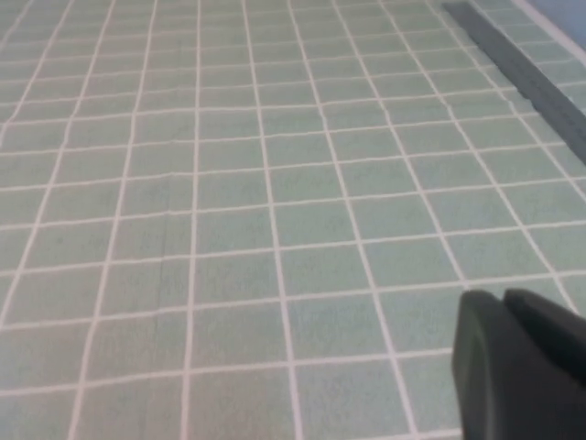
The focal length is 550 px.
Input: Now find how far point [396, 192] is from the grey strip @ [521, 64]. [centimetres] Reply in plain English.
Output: approx 23.0 centimeters
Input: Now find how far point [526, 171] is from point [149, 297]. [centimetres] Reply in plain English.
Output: approx 26.8 centimeters
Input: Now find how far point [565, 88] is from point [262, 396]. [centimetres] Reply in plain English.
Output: approx 38.6 centimeters
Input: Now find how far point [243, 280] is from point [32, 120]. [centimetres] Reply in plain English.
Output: approx 27.7 centimeters
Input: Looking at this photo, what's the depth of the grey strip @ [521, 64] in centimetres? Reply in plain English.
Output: It's about 51.4 centimeters away.
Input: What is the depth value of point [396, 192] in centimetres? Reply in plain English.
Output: 38.2 centimeters from the camera.
